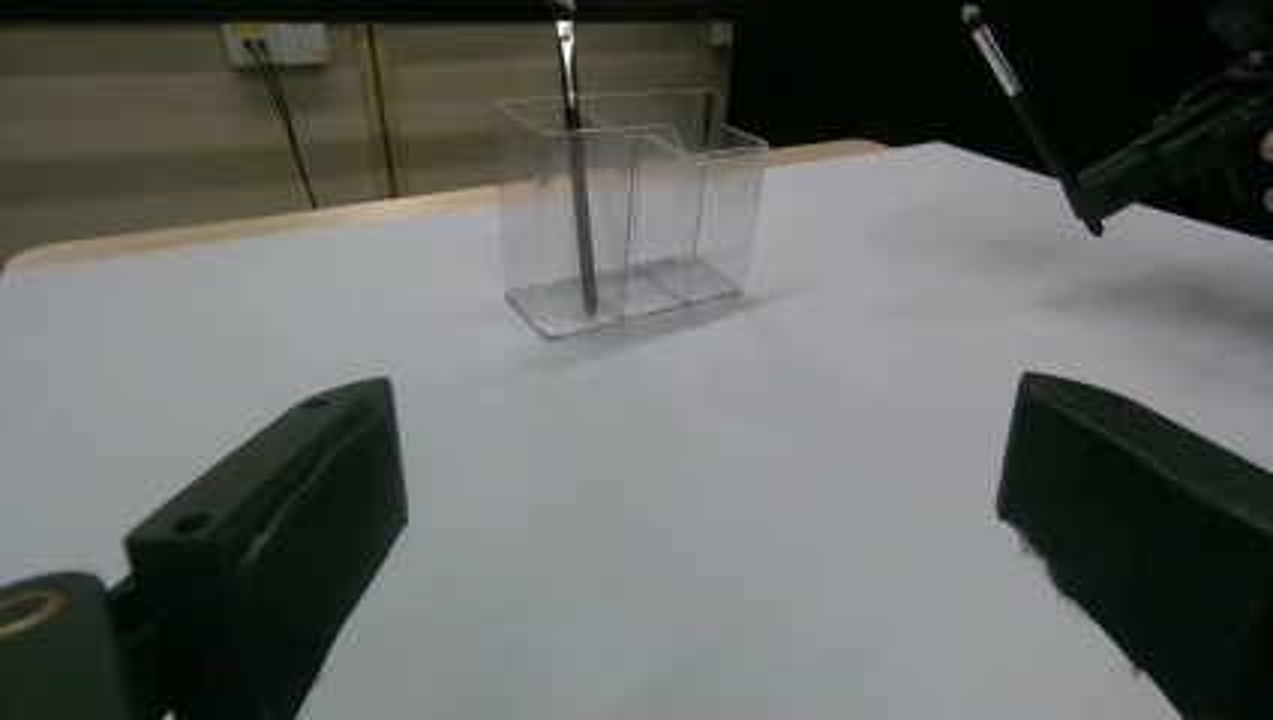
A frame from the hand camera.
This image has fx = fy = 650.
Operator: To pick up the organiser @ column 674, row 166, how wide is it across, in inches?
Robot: approximately 5.1 in
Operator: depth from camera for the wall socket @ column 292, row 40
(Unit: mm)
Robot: approximately 1221 mm
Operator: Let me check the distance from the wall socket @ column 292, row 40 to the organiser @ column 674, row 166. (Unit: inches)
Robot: approximately 49.1 in
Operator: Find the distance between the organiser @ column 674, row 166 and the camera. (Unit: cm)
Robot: approximately 30.4 cm
